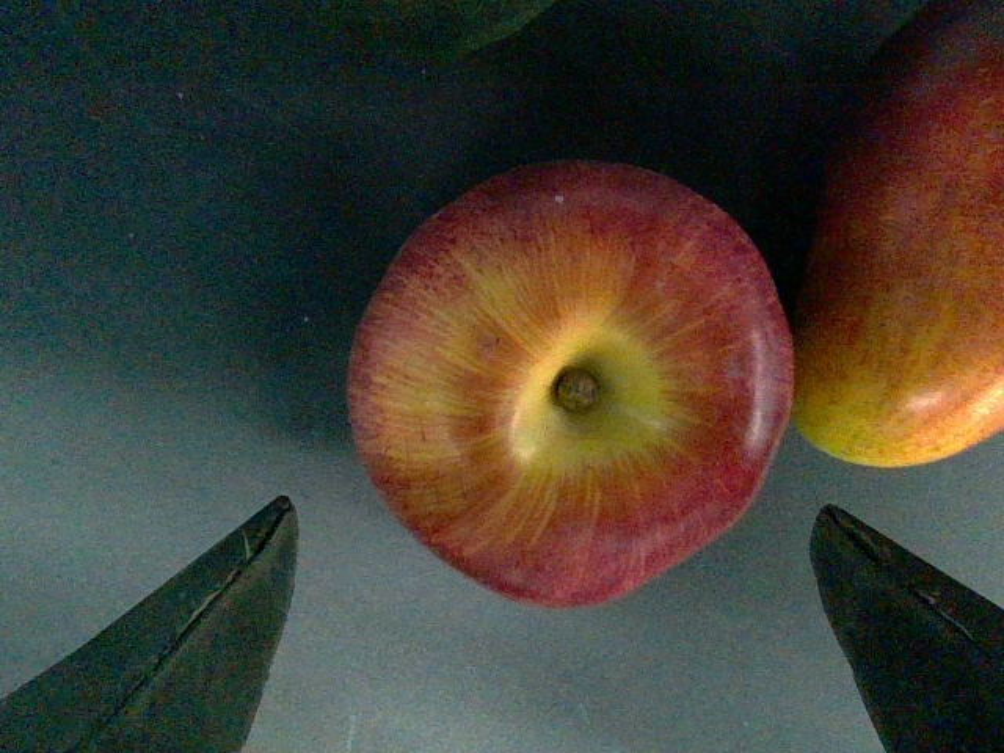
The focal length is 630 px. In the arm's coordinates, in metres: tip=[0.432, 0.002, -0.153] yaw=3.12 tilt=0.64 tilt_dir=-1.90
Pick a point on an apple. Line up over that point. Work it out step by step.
Apple: pixel (571, 385)
Where the gripper would land: (551, 523)
Offset right in the image ≈ 0.001 m
Offset up in the image ≈ 0.022 m
Image right, in the arm's axes = (cos(yaw), sin(yaw)) = (cos(3.12), sin(3.12)) = (-1.000, 0.022)
Image up, in the arm's axes = (-sin(yaw), cos(yaw)) = (-0.022, -1.000)
Move = offset right · image right + offset up · image up = 0.001 · (-1.000, 0.022) + 0.022 · (-0.022, -1.000) = (-0.001, -0.022) m
Target = tip + move = (0.432, 0.002) + (-0.001, -0.022) = (0.431, -0.020) m
Length of the move = √((-0.001)² + (-0.022)²) = 0.022 m
Already lined up (within 0.02 m)? 0.022 ≥ 0.02, so no
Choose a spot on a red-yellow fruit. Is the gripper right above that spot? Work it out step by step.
Red-yellow fruit: pixel (912, 267)
Where the gripper would land: (551, 523)
Offset right in the image ≈ 0.076 m
Offset up in the image ≈ 0.049 m
Image right, in the arm's axes = (cos(yaw), sin(yaw)) = (cos(3.12), sin(3.12)) = (-1.000, 0.022)
Image up, in the arm's axes = (-sin(yaw), cos(yaw)) = (-0.022, -1.000)
Move = offset right · image right + offset up · image up = 0.076 · (-1.000, 0.022) + 0.049 · (-0.022, -1.000) = (-0.077, -0.047) m
Target = tip + move = (0.432, 0.002) + (-0.077, -0.047) = (0.355, -0.045) m
Length of the move = √((-0.077)² + (-0.047)²) = 0.090 m
Lined up (within 0.02 m)? 0.090 ≥ 0.02, so no
